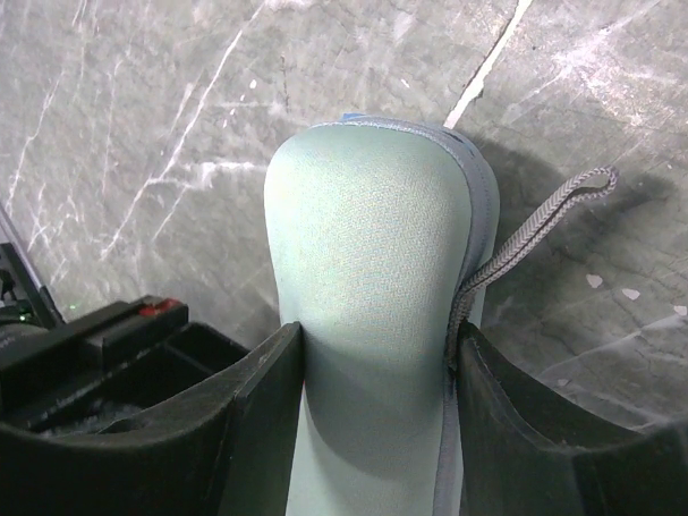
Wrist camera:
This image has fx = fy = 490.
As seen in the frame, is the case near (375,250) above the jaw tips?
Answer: Yes.
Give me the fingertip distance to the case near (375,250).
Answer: 3.7 centimeters.
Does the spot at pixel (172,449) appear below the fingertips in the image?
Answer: Yes.
